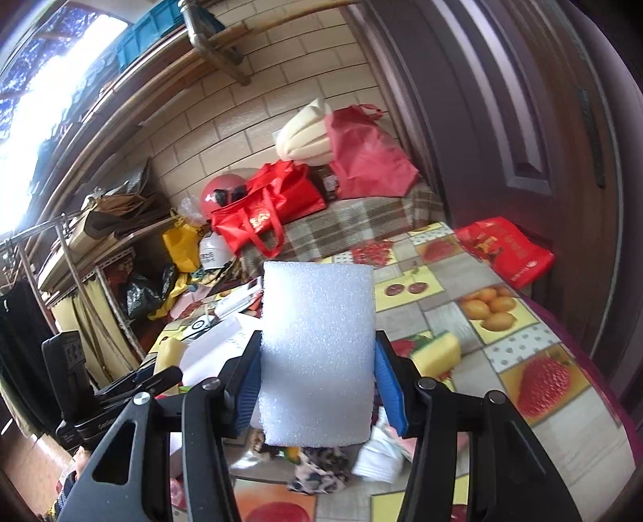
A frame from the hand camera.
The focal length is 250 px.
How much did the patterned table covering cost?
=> The photo doesn't show what the table covering cost, so I can't tell.
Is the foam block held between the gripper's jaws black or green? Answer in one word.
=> White
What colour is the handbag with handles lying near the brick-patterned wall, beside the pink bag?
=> The handbag is red.
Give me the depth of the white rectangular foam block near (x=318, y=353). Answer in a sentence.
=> Along the camera's viewing axis, the white rectangular foam block near (x=318, y=353) is 0.104 m out.
